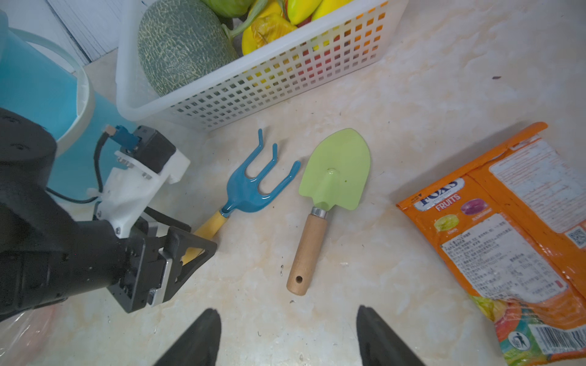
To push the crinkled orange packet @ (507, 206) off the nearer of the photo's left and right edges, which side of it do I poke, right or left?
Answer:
Left.
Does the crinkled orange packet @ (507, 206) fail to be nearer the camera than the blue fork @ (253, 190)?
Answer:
No.
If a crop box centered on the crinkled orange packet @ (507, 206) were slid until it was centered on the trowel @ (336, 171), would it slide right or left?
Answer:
Left.
